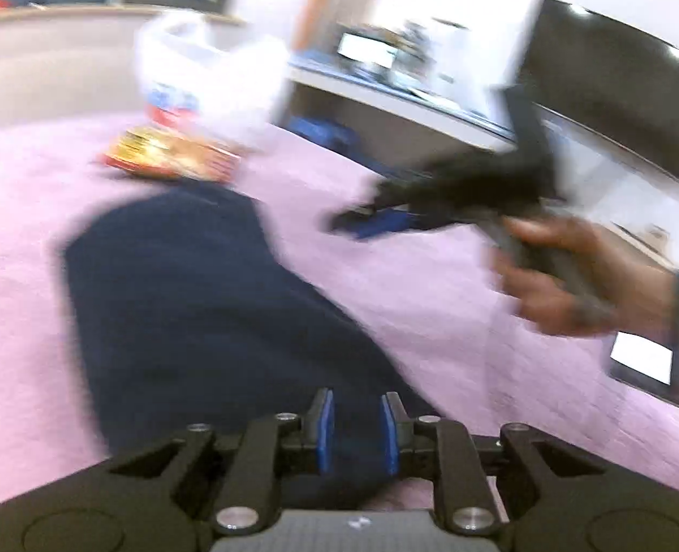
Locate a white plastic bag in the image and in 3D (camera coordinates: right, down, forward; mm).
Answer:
(198,76), at (-352, -497, 875)

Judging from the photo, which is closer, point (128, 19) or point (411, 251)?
point (411, 251)

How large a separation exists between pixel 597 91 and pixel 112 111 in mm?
2064

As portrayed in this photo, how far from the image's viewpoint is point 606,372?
0.473 m

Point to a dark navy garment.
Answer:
(187, 298)

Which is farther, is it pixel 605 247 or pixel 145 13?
pixel 145 13

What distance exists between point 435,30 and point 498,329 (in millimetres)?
1934

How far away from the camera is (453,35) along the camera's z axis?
176.0 cm

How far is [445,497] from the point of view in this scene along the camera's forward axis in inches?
2.45

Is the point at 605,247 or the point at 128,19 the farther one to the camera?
the point at 128,19

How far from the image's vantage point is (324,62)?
1.971m

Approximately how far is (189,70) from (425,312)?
0.826 meters

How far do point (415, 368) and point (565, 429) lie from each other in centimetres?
17.7

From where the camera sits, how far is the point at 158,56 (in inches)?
31.55

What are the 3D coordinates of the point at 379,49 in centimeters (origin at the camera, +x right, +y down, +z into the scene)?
(19.4, -120.0, 189.0)

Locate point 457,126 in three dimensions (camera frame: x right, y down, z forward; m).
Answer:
(0.414, -0.541, 1.335)

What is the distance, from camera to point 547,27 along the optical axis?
136.5cm

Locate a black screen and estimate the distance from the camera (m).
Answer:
(624, 87), 1.196 m

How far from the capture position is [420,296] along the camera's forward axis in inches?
20.18

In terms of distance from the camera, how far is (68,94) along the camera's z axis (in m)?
1.296
